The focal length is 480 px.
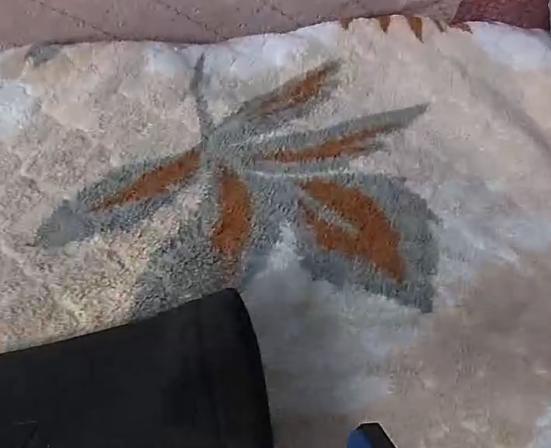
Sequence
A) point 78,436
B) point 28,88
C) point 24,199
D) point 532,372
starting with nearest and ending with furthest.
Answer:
point 78,436 → point 532,372 → point 24,199 → point 28,88

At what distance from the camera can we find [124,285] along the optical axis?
172 millimetres

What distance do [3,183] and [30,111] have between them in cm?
4.4

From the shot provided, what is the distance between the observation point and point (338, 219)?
18.7 cm

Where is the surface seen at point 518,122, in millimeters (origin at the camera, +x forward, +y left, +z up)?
(215, -123, 54)

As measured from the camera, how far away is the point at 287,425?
0.479ft

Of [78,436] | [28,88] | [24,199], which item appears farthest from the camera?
[28,88]

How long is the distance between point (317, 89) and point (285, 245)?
3.46 inches

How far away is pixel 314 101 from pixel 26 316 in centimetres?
15.9

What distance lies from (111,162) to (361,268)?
0.381ft

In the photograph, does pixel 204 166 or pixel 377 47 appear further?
pixel 377 47

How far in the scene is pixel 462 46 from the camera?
241 millimetres

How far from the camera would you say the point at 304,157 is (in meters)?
0.20

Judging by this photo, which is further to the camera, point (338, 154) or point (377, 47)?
point (377, 47)

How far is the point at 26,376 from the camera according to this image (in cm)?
14.5

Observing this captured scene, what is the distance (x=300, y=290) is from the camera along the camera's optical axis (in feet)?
0.56

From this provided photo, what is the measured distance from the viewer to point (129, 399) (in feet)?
0.45

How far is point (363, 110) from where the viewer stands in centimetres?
21.9

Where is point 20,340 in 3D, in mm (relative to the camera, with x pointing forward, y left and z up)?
(160, 97, -43)

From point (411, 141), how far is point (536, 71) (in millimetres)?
102

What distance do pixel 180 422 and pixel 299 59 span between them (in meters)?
0.18

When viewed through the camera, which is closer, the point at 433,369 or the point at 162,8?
the point at 433,369

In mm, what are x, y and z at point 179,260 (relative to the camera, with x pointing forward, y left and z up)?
(178, 36, -13)
